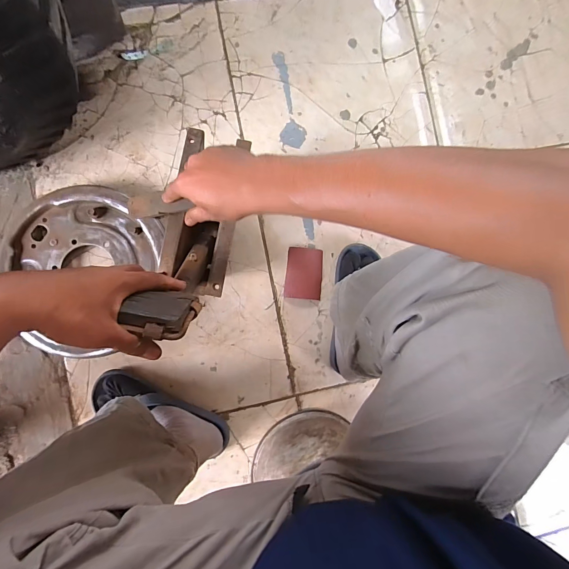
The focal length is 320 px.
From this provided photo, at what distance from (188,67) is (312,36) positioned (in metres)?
0.26

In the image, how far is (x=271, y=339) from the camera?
636 millimetres

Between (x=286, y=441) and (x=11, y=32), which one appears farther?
(x=286, y=441)

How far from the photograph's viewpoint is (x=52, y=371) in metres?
0.60

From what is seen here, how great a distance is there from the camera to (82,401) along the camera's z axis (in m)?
0.60

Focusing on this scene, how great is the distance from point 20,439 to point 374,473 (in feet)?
2.08

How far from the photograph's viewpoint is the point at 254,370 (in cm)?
63.2

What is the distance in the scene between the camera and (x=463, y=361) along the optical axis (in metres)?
0.23

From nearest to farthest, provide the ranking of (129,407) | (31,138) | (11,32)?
(11,32) → (129,407) → (31,138)

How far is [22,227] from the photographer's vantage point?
0.58m

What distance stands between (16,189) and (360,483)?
29.98 inches

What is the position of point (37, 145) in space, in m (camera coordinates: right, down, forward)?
(-0.411, -0.230, 0.539)

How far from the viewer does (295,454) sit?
0.53 meters

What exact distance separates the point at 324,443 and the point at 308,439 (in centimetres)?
3.0

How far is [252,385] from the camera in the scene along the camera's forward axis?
631mm

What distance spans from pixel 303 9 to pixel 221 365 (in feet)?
2.41

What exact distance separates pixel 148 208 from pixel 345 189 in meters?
0.34

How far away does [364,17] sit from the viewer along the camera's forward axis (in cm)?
66.5

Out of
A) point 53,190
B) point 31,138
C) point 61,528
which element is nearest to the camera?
point 61,528

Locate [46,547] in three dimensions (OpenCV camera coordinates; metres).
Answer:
(-0.170, 0.187, 0.230)

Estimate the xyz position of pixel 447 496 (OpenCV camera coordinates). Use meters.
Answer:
(0.148, 0.192, 0.294)

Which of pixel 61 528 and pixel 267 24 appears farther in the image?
pixel 267 24

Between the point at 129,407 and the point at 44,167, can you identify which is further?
the point at 44,167
